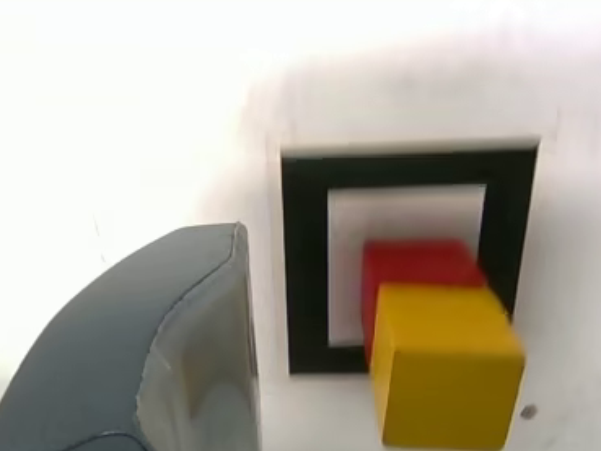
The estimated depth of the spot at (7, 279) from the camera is 10.6 in.
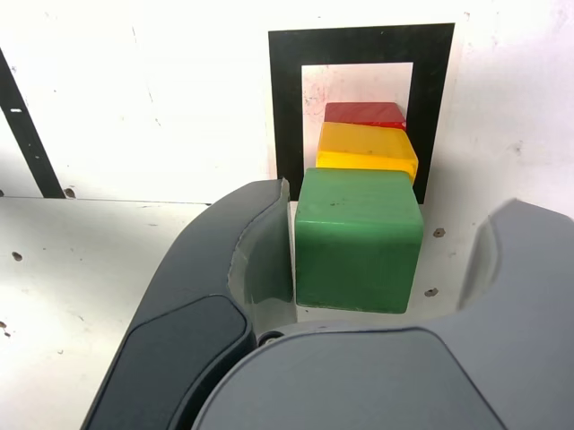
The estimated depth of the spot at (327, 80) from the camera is 7.9 in.
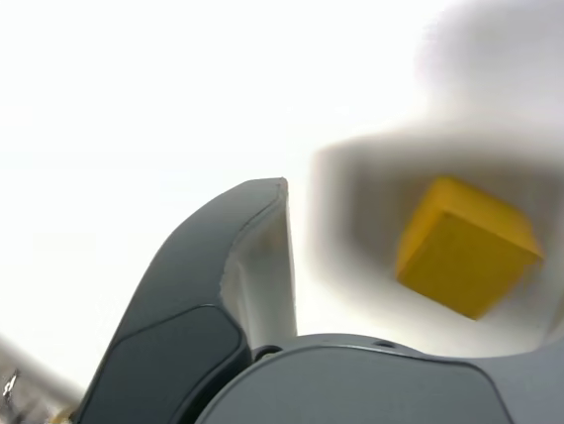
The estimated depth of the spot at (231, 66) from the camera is 7.5 in.
